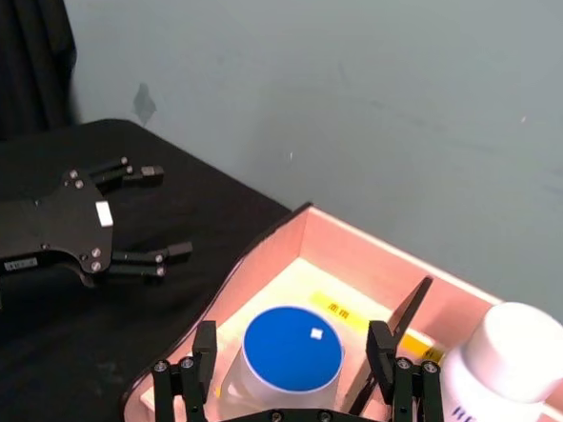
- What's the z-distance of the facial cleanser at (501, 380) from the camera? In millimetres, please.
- Depth: 153 millimetres.
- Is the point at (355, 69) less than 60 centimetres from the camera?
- Yep
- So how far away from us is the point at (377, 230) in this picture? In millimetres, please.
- The point at (377, 230) sits about 484 millimetres away.
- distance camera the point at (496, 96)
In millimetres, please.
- Roughly 347 millimetres.
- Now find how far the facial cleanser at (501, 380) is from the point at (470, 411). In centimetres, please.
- Just about 2.3 centimetres.
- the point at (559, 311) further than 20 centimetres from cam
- Yep
